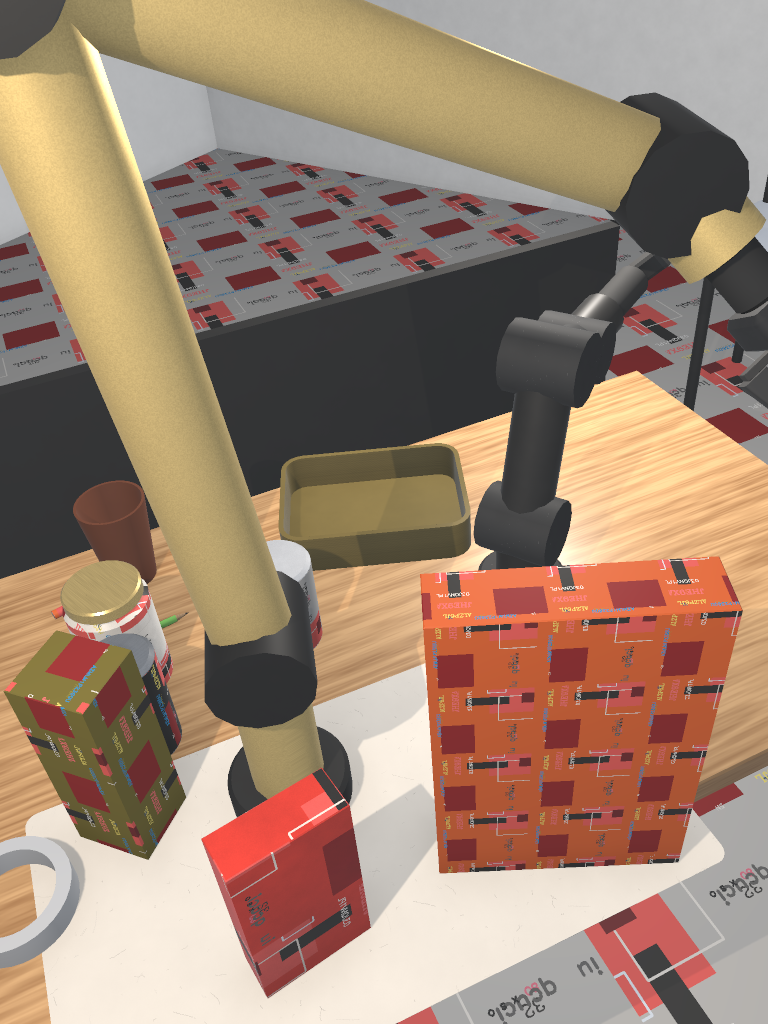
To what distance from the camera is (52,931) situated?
0.723 metres

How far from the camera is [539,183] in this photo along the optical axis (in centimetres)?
56.3

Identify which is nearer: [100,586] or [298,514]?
[100,586]

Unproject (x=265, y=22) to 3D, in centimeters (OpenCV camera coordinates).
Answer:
(-5.7, -23.4, 43.2)

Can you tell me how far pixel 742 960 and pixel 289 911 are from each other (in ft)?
3.188

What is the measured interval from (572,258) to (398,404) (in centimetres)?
31.9

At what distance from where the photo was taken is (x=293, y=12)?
437 millimetres

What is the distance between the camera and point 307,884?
63.1 centimetres

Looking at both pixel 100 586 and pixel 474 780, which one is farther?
pixel 100 586

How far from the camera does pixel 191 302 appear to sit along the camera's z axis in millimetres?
3115

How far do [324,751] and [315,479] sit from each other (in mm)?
435

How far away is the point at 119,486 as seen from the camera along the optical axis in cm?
102.7

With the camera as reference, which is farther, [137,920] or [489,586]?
[137,920]

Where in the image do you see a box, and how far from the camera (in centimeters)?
(572, 709), 61.4 centimeters

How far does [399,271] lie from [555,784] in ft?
8.942

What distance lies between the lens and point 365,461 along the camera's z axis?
1147mm

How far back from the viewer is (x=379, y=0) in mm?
3458

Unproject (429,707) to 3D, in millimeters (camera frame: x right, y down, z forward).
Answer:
(31, 132, 611)
